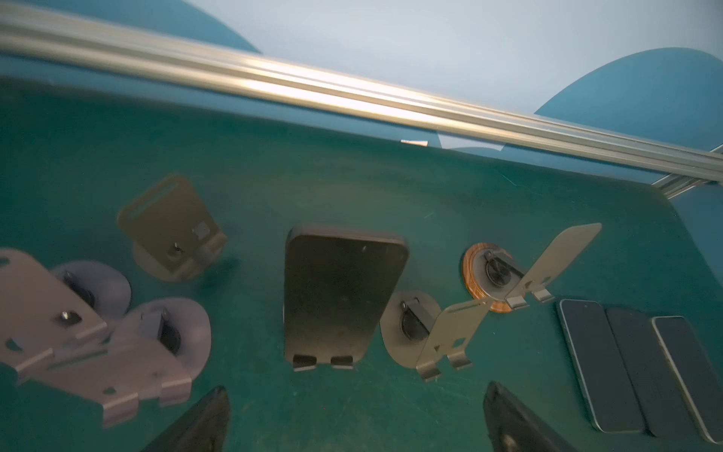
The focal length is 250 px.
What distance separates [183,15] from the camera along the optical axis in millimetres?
275

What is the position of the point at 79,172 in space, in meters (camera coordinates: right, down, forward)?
(-0.313, -0.084, 0.286)

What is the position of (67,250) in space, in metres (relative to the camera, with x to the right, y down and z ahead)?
(-0.288, -0.001, 0.251)

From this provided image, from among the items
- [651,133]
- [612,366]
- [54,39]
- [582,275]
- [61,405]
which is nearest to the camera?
[61,405]

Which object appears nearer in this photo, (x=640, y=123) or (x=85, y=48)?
(x=85, y=48)

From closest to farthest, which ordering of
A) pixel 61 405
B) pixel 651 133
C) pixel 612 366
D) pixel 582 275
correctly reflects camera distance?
pixel 61 405, pixel 612 366, pixel 582 275, pixel 651 133

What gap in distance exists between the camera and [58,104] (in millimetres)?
314

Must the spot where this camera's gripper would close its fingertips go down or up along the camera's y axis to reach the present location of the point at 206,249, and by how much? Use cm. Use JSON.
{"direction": "up", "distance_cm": 5.1}

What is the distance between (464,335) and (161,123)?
43.9 centimetres

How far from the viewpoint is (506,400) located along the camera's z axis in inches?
3.17

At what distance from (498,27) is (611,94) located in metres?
0.218

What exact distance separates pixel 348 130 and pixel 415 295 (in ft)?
0.853

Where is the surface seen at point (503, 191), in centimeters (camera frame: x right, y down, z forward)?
(24.8, -9.3, 42.4)

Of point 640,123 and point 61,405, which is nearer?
point 61,405

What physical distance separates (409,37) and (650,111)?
1.321 feet

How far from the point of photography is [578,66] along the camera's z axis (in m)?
0.335

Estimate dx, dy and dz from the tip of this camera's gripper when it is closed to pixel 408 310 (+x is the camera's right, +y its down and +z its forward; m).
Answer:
(0.059, 0.013, 0.192)

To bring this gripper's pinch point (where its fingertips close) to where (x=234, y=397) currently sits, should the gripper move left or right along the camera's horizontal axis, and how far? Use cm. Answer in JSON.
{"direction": "left", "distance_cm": 11.1}

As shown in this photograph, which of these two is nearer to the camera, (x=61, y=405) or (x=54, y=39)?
(x=61, y=405)

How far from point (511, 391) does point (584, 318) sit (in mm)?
158

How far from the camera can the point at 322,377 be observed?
0.832 feet

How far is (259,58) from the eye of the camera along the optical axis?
29.2 cm

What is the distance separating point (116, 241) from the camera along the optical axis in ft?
0.867

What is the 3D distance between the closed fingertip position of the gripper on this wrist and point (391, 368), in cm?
19.3

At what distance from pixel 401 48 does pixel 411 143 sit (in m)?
0.134

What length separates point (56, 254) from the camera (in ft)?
0.813

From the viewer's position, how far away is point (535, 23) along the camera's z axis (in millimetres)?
293
